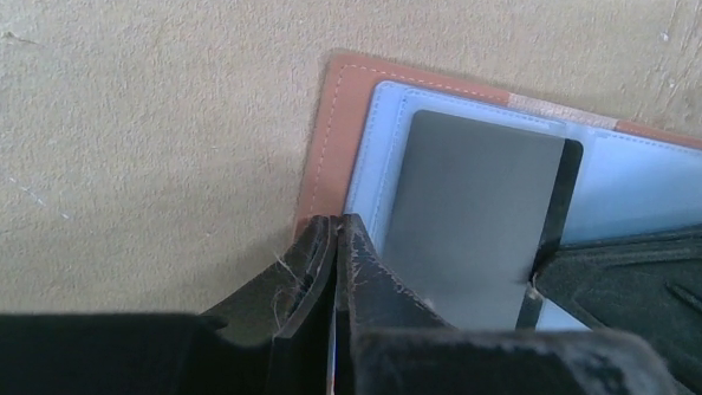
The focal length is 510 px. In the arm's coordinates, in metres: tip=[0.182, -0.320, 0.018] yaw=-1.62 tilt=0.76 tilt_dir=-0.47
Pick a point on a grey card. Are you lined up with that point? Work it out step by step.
Grey card: pixel (470, 207)
Going straight down, the gripper lands at: (329, 218)
Offset right in the picture ~ 0.046 m
Offset up in the picture ~ 0.001 m
Picture right, in the arm's axes = (cos(yaw), sin(yaw)) = (cos(-1.62), sin(-1.62)) = (-0.049, -0.999)
Picture up, in the arm's axes = (-sin(yaw), cos(yaw)) = (0.999, -0.049)
Move = offset right * picture right + offset up * picture up = 0.046 * (-0.049, -0.999) + 0.001 * (0.999, -0.049) = (-0.001, -0.046) m
Goal = tip + move = (0.182, -0.320) + (-0.001, -0.046) = (0.181, -0.366) m
Distance to move = sqrt((-0.001)**2 + (-0.046)**2) = 0.046 m
Lined up (within 0.02 m)? 0.046 >= 0.02, so no
